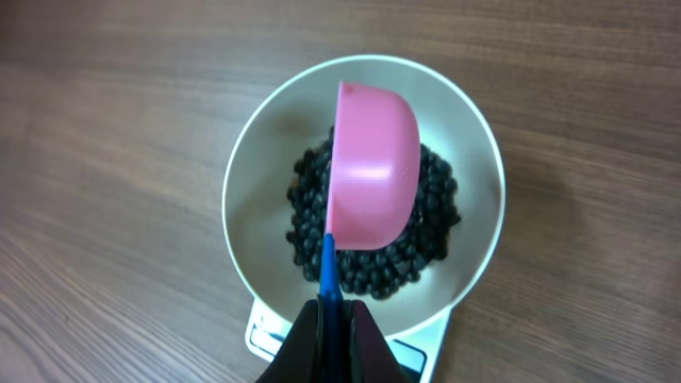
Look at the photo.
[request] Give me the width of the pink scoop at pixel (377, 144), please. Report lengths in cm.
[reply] I'd put it at 3.5 centimeters.
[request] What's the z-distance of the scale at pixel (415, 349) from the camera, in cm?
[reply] Approximately 24.5 centimeters.
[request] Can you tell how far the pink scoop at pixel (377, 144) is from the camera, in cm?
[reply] Roughly 12.8 centimeters from the viewpoint.
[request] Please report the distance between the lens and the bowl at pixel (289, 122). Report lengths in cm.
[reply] Around 25.0 centimeters.
